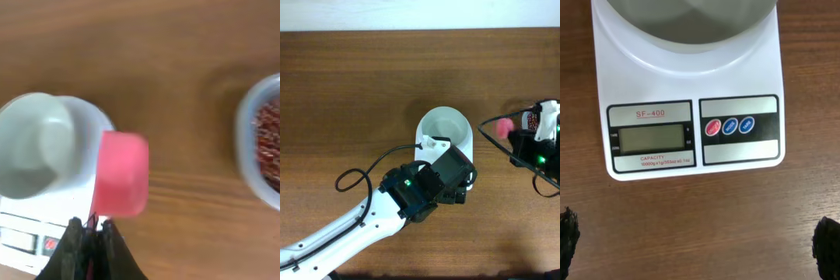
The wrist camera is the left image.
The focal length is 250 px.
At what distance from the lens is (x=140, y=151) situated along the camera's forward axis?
118mm

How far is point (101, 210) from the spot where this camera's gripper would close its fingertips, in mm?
14

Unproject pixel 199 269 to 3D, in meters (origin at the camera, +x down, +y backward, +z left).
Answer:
(0.129, -0.264, -0.058)

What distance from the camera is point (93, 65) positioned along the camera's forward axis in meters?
0.375

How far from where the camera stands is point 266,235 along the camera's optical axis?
263 millimetres

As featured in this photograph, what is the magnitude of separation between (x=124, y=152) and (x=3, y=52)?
43.7 centimetres

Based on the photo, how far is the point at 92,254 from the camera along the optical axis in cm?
7.4

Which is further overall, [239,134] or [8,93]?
[8,93]

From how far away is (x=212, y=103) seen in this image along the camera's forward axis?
0.316 metres

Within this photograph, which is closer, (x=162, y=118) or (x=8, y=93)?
(x=162, y=118)

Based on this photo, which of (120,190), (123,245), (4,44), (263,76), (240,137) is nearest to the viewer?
(123,245)

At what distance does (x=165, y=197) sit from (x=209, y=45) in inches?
7.90

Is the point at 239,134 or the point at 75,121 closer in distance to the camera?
the point at 239,134

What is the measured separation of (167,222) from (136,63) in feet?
0.702

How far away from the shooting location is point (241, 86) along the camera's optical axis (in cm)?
31.5

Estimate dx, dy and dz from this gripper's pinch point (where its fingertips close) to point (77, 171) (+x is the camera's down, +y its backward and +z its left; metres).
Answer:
(0.001, -0.183, 0.054)

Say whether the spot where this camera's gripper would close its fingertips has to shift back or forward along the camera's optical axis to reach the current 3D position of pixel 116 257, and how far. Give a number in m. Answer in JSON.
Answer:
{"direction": "back", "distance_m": 0.029}

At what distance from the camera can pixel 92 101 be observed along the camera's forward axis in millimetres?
355

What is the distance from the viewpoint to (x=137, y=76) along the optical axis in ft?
1.151

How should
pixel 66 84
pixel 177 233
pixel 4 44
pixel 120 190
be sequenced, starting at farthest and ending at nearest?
pixel 4 44, pixel 66 84, pixel 177 233, pixel 120 190

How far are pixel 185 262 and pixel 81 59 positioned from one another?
1.013 feet

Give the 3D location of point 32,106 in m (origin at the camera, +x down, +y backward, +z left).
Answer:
(-0.040, -0.286, 0.129)

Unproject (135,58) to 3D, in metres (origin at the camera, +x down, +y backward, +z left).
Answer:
(-0.115, -0.361, 0.007)

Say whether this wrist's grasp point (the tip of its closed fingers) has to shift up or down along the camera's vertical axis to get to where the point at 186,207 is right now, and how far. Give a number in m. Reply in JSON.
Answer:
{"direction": "down", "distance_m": 0.038}

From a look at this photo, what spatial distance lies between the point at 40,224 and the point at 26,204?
3.3 centimetres

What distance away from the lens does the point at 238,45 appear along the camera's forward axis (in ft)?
1.090

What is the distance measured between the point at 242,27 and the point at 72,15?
0.266 m
